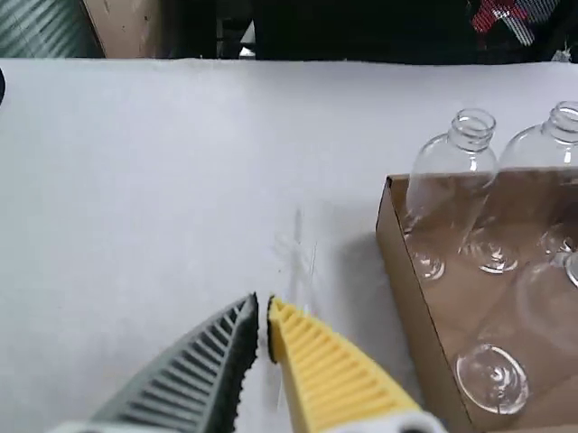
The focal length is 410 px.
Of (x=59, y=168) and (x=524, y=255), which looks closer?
(x=524, y=255)

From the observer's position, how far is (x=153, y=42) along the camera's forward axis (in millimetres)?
1260

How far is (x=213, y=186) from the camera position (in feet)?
1.02

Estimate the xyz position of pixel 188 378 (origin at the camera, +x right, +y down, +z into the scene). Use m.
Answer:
(-0.022, 0.035, 0.088)

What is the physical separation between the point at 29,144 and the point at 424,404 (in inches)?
14.01

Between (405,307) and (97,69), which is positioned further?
(97,69)

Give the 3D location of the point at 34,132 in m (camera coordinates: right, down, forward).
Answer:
(-0.222, -0.074, 0.356)

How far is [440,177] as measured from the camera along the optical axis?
20.6cm

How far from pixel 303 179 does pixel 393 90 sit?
0.506ft

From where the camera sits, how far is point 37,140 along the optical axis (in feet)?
1.14

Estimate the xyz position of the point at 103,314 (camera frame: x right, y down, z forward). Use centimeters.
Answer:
(-11.1, 5.8, 24.4)

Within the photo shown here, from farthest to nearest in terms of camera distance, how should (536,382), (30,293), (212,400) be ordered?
1. (30,293)
2. (536,382)
3. (212,400)

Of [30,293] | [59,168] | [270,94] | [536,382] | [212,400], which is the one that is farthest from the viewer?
[270,94]

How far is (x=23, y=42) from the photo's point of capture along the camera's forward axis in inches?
34.87

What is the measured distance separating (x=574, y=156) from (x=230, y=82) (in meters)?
0.31

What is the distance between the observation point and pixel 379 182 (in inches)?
12.35

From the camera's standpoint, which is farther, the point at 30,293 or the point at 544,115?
the point at 544,115

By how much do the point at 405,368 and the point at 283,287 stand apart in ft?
0.28

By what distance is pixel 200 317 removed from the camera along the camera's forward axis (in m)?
0.24

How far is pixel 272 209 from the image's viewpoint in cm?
29.7

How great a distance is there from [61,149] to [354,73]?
28.3 centimetres

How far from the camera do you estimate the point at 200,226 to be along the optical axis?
286 millimetres

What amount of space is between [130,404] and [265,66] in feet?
1.31
